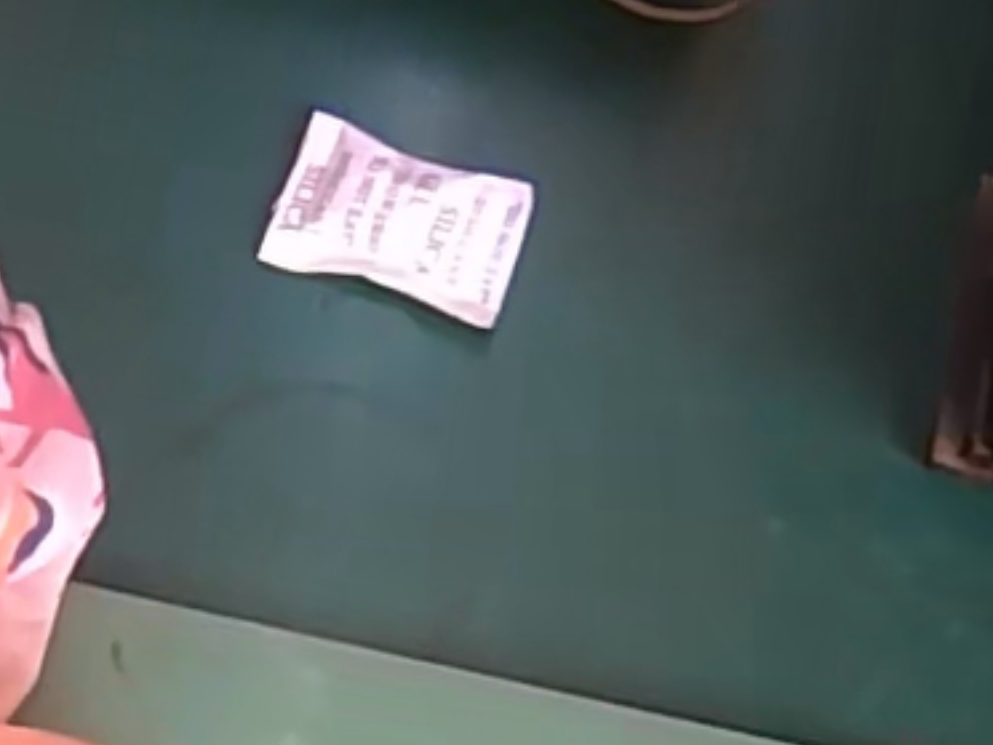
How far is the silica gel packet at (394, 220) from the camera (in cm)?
29.6
